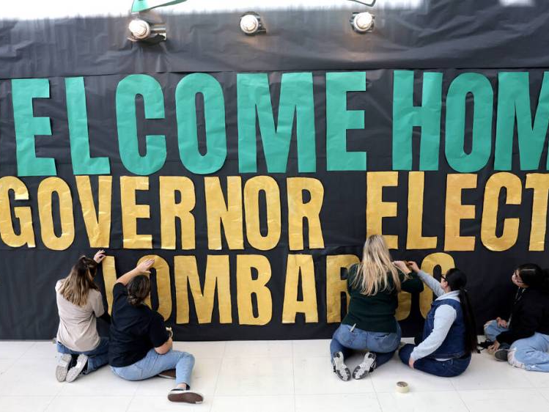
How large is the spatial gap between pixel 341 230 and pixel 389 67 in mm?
1483

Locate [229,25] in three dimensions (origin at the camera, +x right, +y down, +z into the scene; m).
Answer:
(-0.39, -1.54, 3.65)

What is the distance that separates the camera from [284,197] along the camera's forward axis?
3.86 meters

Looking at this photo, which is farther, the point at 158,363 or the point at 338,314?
the point at 338,314

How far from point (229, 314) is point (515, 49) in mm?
3446

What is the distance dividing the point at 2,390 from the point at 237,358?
1.88 metres

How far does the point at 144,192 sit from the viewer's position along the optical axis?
3.85 m

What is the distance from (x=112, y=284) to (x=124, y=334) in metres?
0.83

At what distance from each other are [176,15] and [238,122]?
1037 millimetres

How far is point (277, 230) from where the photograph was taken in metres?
3.89

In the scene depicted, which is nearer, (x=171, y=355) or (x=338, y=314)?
(x=171, y=355)

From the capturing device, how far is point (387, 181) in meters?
3.83

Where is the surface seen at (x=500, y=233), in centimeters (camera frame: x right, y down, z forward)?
(207, 25, 395)

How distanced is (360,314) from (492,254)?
57.1 inches

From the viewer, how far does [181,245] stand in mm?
3922

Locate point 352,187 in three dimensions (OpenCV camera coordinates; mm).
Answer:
(701, -167, 3846)

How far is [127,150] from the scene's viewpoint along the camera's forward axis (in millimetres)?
3799

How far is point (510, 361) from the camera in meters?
3.59

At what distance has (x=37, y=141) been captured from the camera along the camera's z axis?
382 centimetres

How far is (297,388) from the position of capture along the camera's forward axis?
330cm
